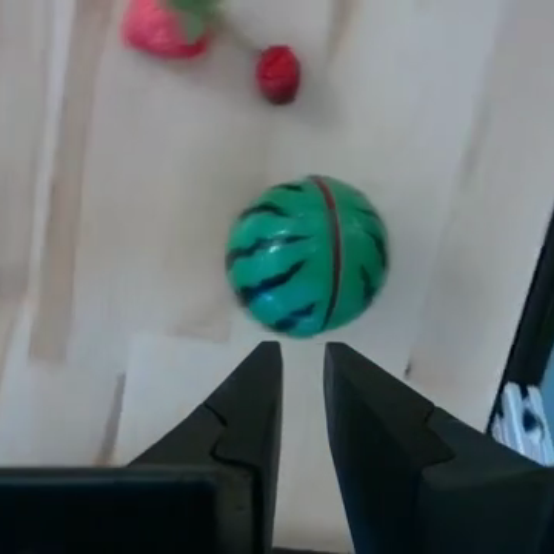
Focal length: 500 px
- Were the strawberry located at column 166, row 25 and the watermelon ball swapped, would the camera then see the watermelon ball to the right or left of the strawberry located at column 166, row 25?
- left
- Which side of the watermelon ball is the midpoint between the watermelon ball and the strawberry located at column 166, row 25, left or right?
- left
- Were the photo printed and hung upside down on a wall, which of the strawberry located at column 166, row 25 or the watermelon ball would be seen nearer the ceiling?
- the watermelon ball
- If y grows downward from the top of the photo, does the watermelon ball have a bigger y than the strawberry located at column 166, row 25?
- yes
